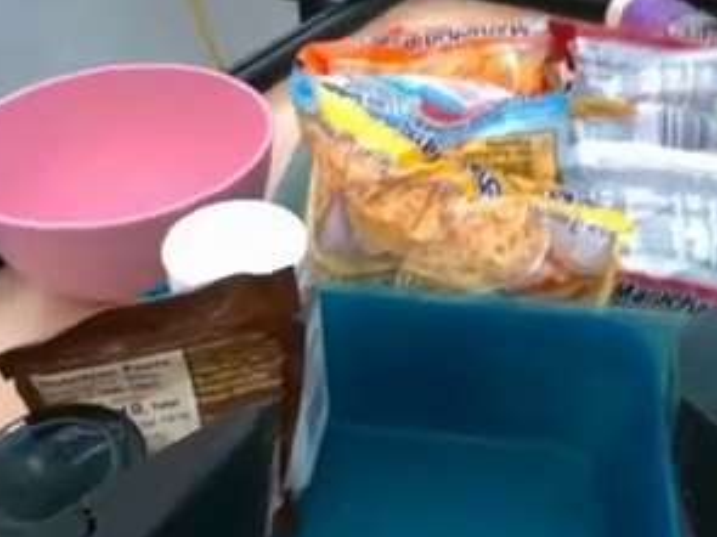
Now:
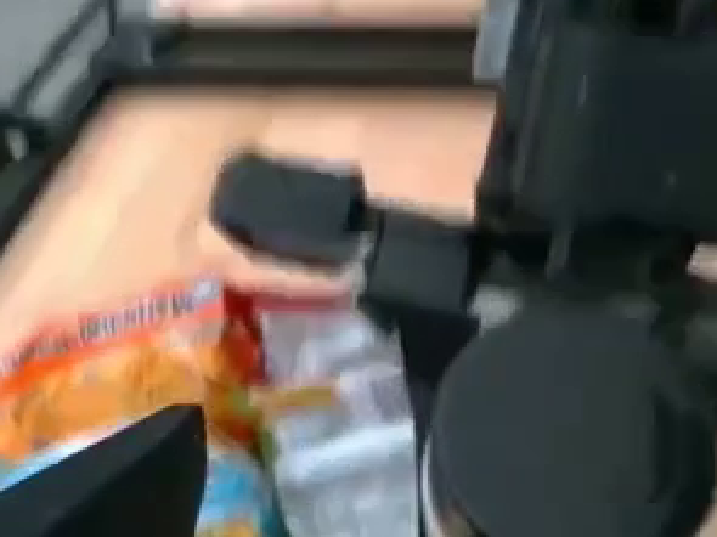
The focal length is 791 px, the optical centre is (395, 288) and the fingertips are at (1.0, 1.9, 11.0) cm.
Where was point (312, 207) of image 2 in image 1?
out of view
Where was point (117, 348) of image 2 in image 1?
[457, 50]
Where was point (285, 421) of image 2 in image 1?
[584, 121]
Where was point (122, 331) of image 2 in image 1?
[464, 38]
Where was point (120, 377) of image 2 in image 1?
[451, 73]
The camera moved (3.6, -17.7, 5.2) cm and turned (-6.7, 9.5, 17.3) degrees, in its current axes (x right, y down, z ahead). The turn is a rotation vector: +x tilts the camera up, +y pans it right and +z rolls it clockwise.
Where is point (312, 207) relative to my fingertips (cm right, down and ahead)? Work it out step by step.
In image 1: out of view, so can't triangulate
Depth ≈ 18.2 cm
Right of the camera = (x - centre x) · depth / focal length = (312 - 395) · 18.2 / 791 = -1.9 cm
Down from the camera = (y - centre y) · depth / focal length = (207 - 288) · 18.2 / 791 = -1.9 cm
From the fingertips = (right, down, depth) - fingertips = (-1.9, -1.9, 18.2) - (1.0, 1.9, 11.0) = (-2.9, -3.8, 7.2) cm
Between the fingers? no
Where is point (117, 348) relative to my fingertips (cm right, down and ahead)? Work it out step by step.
In image 1: (457, 50)
Lens distortion: small
Without the rotation = (457, 50) rotated by (6.7, -9.5, -17.3) degrees = (235, -44)
Parallax in y = -44 - 348 = -392 px
Pixels from centre = -44 - 288 = -332 px
Depth = (focal length · move down - pixels from centre · move ahead) / parallax = (791 · (-17.7) - (-332) · 5.2) / (-392) = (-14000.7 - (-1726.4)) / (-392) = -12274.3 / (-392) = 31.3 cm
Right of the camera = (x - centre x) · depth / focal length = (117 - 395) · 31.3 / 791 = -11.0 cm
Down from the camera = (y - centre y) · depth / focal length = (348 - 288) · 31.3 / 791 = 2.4 cm
From the fingertips = (right, down, depth) - fingertips = (-11.0, 2.4, 31.3) - (1.0, 1.9, 11.0) = (-12.0, 0.5, 20.3) cm
Between the fingers? no
